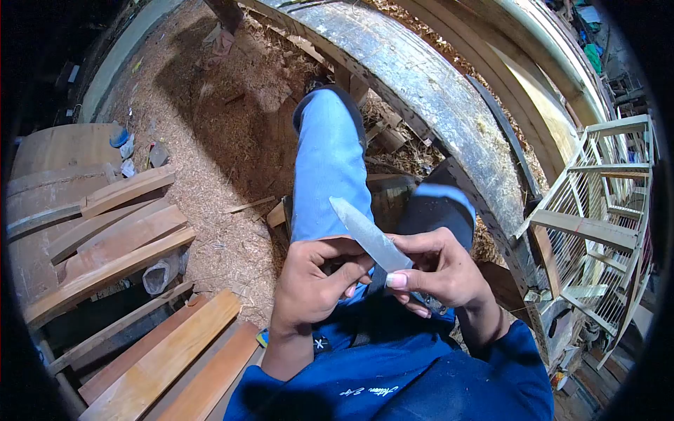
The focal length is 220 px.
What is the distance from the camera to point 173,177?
0.888 m

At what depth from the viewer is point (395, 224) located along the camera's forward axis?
0.535 meters

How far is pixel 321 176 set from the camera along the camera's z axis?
329 mm

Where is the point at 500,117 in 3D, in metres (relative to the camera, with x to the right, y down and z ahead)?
(0.271, -0.161, 0.257)

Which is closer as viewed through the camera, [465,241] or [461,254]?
[461,254]

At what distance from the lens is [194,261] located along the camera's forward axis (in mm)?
892

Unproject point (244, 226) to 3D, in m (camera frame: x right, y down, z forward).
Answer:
(-0.396, 0.053, 0.854)

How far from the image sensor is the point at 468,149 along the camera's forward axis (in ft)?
0.882

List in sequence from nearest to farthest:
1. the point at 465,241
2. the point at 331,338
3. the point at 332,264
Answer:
the point at 332,264 < the point at 331,338 < the point at 465,241

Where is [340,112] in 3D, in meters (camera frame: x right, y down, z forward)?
(0.004, -0.168, 0.332)

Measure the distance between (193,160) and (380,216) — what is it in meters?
0.963

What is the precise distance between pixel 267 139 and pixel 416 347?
0.928 metres

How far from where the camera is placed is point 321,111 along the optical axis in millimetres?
328

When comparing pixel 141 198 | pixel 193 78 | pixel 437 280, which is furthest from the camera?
pixel 193 78

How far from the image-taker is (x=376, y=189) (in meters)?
0.536

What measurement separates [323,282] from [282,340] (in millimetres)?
112

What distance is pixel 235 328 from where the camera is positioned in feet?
2.703

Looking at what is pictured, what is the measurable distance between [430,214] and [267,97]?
0.865 metres

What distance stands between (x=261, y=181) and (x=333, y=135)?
2.101ft

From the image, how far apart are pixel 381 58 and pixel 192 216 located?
40.61 inches

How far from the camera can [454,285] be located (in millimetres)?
179

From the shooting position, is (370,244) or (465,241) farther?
(465,241)
